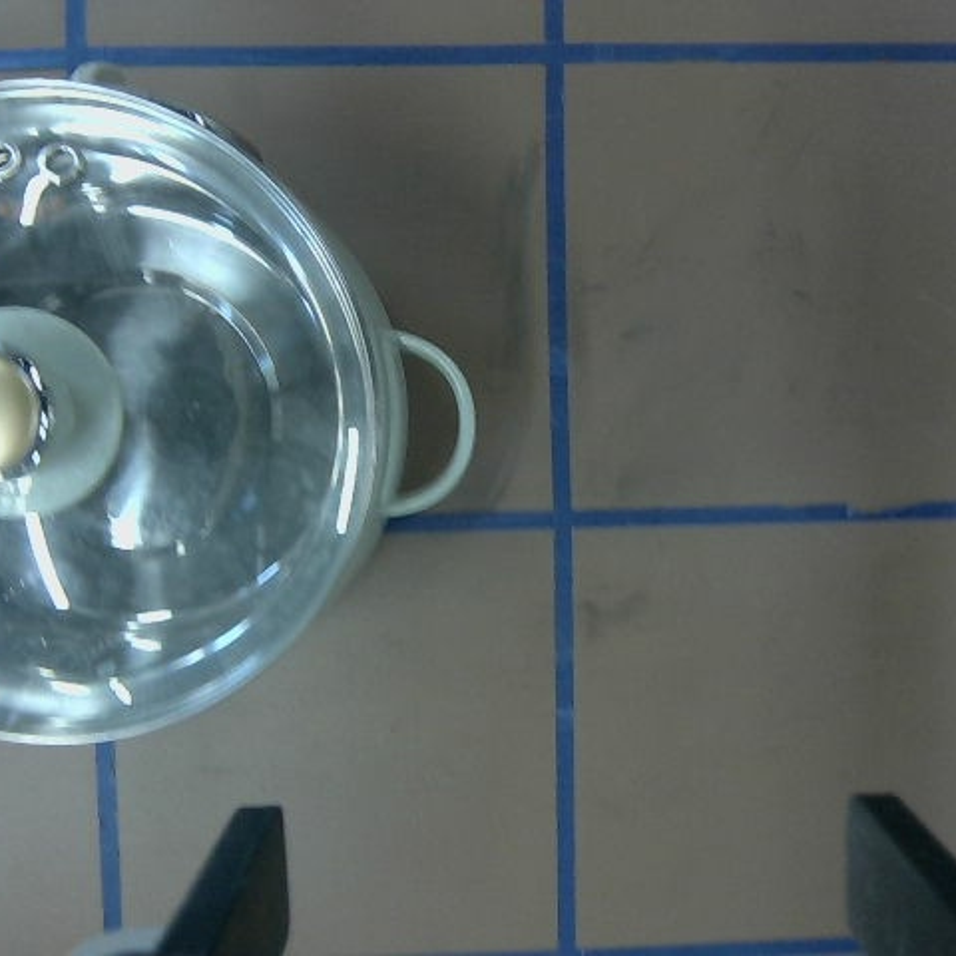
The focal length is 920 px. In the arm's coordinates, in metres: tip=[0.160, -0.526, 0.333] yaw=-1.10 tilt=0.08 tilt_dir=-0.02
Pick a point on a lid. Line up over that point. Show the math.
Lid: pixel (112, 389)
Spot straight below the gripper: (492, 574)
Gap right in the image ≈ -0.139 m
Gap up in the image ≈ 0.089 m
Image right, in the arm's axes = (cos(yaw), sin(yaw)) = (cos(-1.10), sin(-1.10)) = (0.454, -0.891)
Image up, in the arm's axes = (-sin(yaw), cos(yaw)) = (0.891, 0.454)
Move = gap right × image right + gap up × image up = -0.139 × (0.454, -0.891) + 0.089 × (0.891, 0.454) = (0.016, 0.164) m
New position = tip + move = (0.160, -0.526) + (0.016, 0.164) = (0.176, -0.362) m
Distance to move = √(0.016² + 0.164²) = 0.165 m
Already lined up (within 0.02 m)? 0.165 ≥ 0.02, so no
